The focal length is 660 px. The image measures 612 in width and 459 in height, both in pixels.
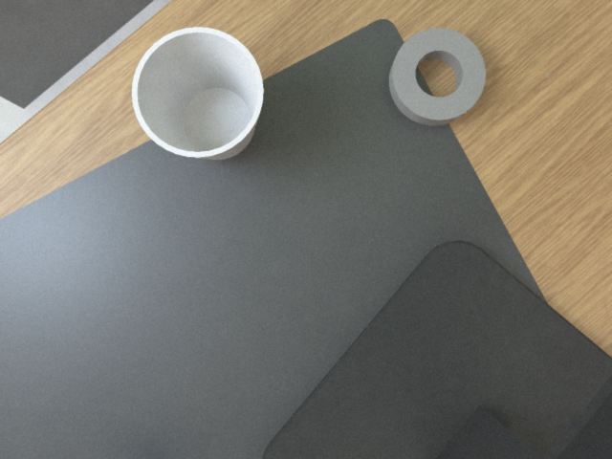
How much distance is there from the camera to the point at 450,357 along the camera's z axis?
17.41 inches

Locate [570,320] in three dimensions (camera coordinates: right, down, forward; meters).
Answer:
(0.183, 0.063, 0.454)

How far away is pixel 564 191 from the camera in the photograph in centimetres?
45.8

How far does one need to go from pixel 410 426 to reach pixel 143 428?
0.598 ft

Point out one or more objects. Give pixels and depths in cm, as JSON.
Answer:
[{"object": "cup", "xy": [198, 94], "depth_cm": 45.7}]

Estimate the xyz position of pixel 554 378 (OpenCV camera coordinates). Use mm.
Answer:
(167, 100, 441)

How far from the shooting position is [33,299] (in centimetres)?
45.5

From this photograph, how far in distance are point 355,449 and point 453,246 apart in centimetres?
15.2

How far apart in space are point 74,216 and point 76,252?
0.03 meters

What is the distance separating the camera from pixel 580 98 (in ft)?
1.51

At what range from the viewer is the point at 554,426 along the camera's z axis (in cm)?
44.0

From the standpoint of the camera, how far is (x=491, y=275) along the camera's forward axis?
1.459ft

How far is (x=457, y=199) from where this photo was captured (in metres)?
0.46

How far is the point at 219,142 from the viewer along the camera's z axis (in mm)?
456

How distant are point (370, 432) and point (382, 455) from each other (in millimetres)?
17
